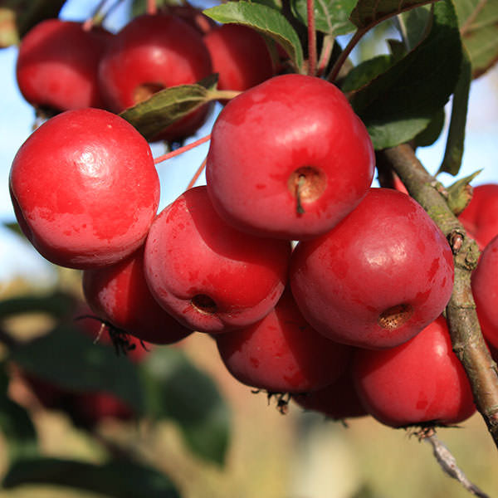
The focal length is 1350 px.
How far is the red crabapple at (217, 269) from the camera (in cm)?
26.9
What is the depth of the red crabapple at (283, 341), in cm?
28.8
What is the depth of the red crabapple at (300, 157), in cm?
25.6
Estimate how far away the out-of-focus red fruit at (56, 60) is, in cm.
34.5
